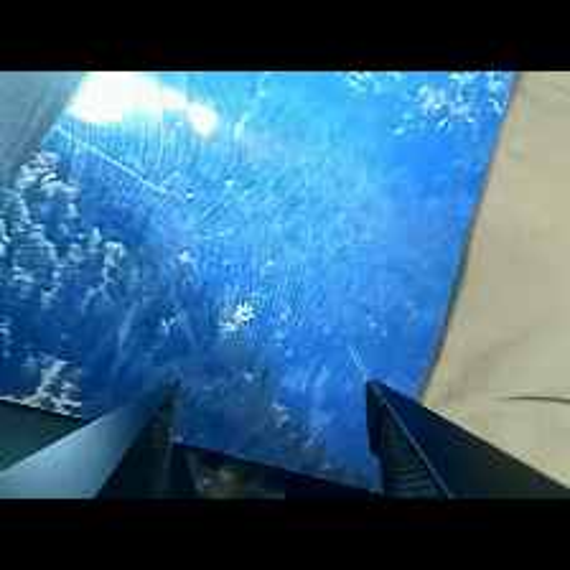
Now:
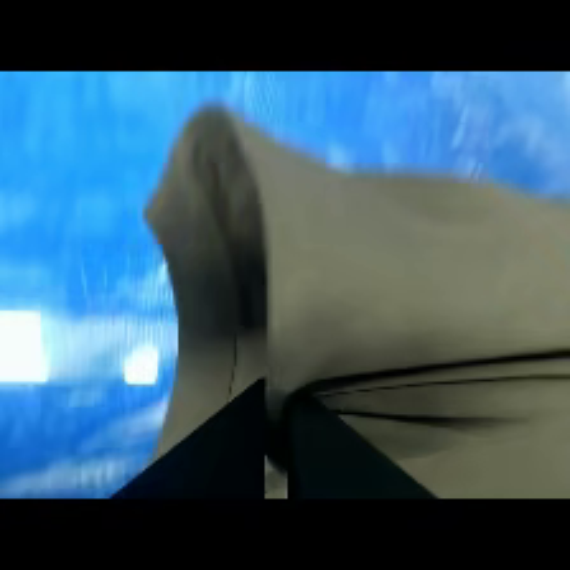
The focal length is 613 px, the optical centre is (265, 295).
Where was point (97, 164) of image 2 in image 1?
out of view
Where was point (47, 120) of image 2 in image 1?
out of view
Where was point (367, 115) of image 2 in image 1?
out of view
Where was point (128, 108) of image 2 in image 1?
out of view
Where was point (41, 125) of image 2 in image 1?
out of view
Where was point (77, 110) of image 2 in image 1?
out of view
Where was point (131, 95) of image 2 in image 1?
out of view
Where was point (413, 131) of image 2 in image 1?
out of view
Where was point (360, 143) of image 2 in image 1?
out of view
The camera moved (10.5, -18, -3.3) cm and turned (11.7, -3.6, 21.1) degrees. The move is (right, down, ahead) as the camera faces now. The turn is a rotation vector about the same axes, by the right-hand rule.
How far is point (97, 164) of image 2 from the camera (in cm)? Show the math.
Same point in image 1: out of view, so can't triangulate
Estimated depth ≈ 23.6 cm
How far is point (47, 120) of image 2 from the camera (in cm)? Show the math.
Same point in image 1: out of view, so can't triangulate
Estimated depth ≈ 23.0 cm
